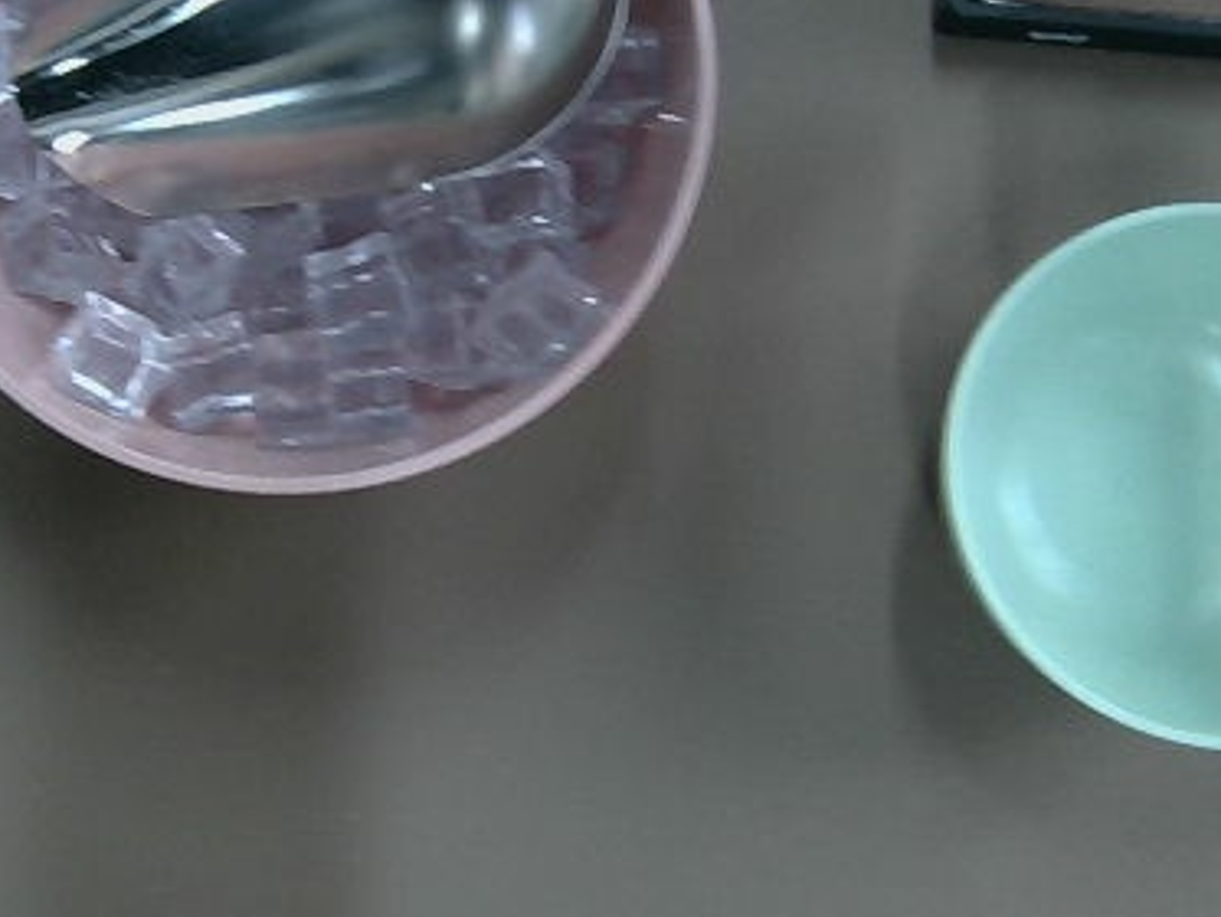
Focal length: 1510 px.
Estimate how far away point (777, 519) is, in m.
0.43
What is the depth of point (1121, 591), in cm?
41.5
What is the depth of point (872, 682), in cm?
42.1
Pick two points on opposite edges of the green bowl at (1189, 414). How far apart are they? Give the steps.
Actual size ≈ 13.2 cm
Edge pixels: (1188, 207), (1188, 741)
Size in the image = 741 − 207 = 534 px
